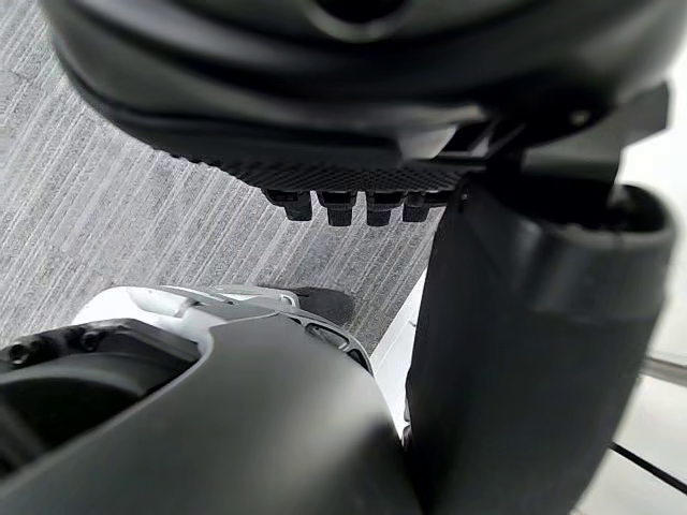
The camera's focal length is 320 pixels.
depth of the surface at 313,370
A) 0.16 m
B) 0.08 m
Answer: B) 0.08 m
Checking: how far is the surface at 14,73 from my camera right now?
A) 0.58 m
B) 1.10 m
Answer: A) 0.58 m
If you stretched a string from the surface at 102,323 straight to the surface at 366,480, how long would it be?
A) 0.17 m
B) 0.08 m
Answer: B) 0.08 m
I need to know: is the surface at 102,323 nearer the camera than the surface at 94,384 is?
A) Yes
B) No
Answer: B) No
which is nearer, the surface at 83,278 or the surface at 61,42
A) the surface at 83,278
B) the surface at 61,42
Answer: B) the surface at 61,42
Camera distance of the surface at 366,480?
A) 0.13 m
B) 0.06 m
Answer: B) 0.06 m
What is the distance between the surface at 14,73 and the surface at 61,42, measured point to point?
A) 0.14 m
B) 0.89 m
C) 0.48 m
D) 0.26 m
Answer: B) 0.89 m
